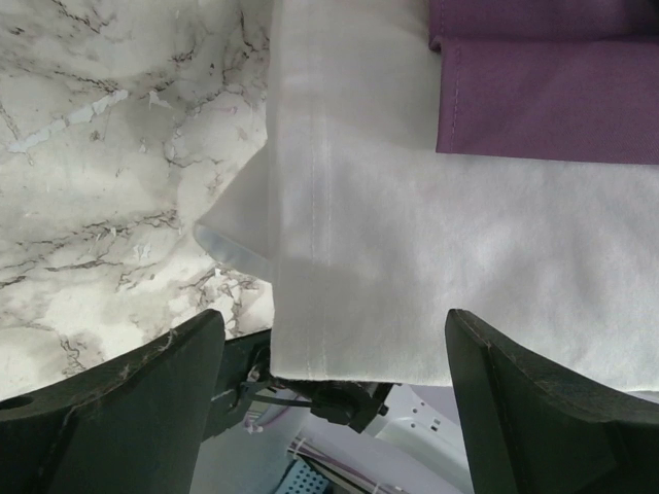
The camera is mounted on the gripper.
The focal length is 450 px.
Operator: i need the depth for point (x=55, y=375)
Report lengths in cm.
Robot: 26.0 cm
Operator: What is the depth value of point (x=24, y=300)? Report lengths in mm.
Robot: 222 mm
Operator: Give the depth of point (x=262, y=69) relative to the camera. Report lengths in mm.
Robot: 309 mm
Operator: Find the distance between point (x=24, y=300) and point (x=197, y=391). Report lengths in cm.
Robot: 16.2 cm
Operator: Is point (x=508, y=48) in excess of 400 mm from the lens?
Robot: No
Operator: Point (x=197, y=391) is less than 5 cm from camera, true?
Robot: No
